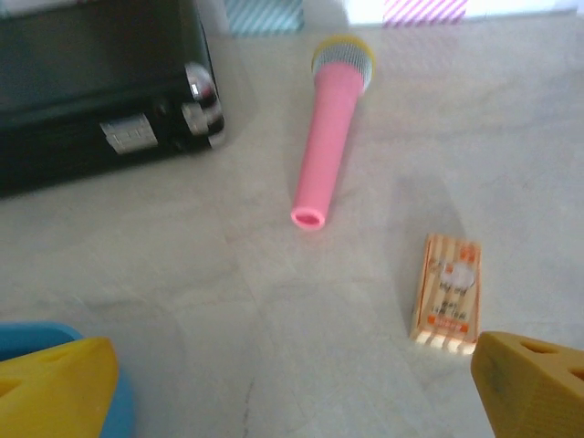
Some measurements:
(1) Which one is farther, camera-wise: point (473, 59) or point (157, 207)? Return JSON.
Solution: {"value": "point (473, 59)"}
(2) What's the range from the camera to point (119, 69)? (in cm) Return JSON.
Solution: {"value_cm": 25.4}
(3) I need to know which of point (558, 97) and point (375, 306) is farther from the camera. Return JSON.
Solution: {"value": "point (558, 97)"}
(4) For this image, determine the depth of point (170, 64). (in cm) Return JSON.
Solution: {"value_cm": 24.8}
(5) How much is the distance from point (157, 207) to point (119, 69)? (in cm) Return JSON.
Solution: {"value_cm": 10.2}
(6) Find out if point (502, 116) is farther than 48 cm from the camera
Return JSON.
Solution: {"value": false}
